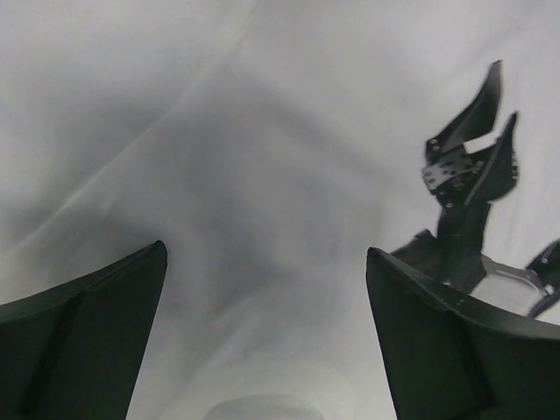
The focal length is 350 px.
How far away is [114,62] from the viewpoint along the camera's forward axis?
0.391 feet

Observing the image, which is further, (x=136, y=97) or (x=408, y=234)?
(x=408, y=234)

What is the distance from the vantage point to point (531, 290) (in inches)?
10.63

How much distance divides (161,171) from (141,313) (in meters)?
0.055

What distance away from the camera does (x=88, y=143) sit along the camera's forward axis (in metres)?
0.127

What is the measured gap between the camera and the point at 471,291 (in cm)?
24.4

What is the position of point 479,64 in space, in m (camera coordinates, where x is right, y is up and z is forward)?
(0.098, 0.072, 0.169)

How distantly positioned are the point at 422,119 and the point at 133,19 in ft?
0.437

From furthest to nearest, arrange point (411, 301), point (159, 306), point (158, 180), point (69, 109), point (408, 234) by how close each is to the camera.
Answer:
point (408, 234) > point (159, 306) > point (158, 180) > point (69, 109) > point (411, 301)

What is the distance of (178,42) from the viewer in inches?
4.86

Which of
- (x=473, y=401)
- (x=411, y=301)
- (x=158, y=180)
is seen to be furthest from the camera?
(x=158, y=180)

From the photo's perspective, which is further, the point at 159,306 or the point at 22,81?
the point at 159,306

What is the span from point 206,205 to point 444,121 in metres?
0.126

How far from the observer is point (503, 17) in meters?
0.164

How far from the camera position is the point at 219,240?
161mm

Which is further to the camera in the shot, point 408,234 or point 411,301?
point 408,234

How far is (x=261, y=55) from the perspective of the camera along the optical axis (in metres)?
0.134

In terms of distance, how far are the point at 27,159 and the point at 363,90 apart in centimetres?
13.6

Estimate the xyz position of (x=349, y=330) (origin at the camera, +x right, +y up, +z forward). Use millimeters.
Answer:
(44, -75, 217)

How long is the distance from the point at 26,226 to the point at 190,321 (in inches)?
3.31

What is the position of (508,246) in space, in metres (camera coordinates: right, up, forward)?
(0.157, -0.025, 0.237)

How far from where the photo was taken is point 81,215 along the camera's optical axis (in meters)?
0.136

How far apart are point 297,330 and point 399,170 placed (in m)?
0.106
